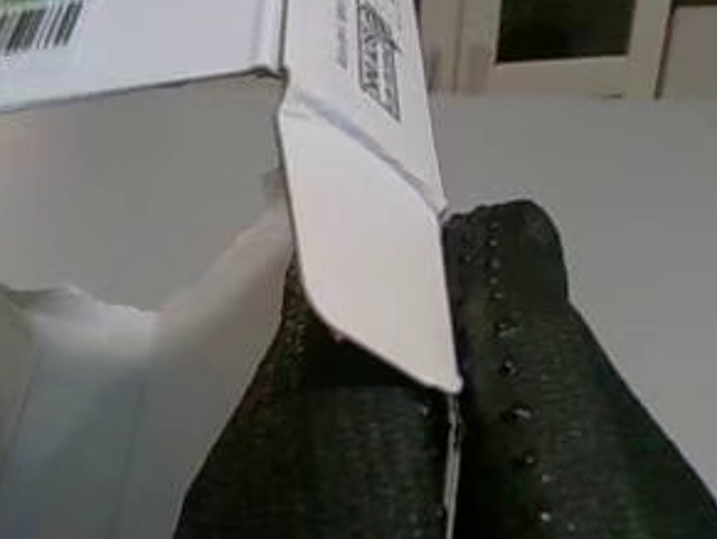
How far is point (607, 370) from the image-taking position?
2.88 inches

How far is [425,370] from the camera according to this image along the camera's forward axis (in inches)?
2.70

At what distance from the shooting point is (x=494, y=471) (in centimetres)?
6.5

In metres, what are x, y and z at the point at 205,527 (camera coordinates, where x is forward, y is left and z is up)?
(0.063, 0.010, -0.016)

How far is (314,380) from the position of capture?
0.065 meters

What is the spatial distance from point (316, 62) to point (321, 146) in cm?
1.2

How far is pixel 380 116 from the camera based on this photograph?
0.307 ft

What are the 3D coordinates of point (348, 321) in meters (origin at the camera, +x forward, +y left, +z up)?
(0.066, 0.001, -0.003)

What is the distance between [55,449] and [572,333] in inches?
4.22

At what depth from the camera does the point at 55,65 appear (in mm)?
88

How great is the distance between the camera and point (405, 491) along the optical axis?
0.061 metres

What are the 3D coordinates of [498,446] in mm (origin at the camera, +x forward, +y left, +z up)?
(66, -9, -11)

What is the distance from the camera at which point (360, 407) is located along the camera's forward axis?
0.209 ft

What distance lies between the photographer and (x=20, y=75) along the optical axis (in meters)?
0.088
